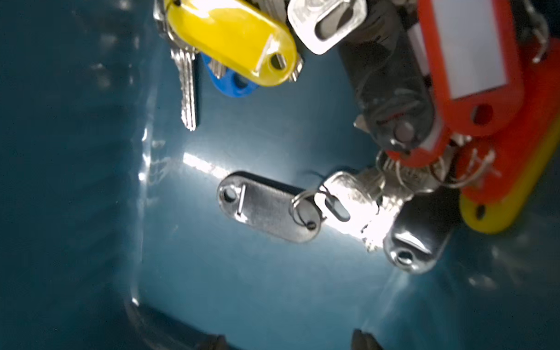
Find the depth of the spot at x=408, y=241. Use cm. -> 12.5
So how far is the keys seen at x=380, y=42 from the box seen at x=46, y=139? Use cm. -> 11.3
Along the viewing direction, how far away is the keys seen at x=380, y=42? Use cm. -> 9.6
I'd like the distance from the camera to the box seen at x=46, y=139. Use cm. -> 10.5
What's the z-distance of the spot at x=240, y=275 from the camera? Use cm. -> 15.9
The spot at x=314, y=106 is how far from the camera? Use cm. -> 12.0
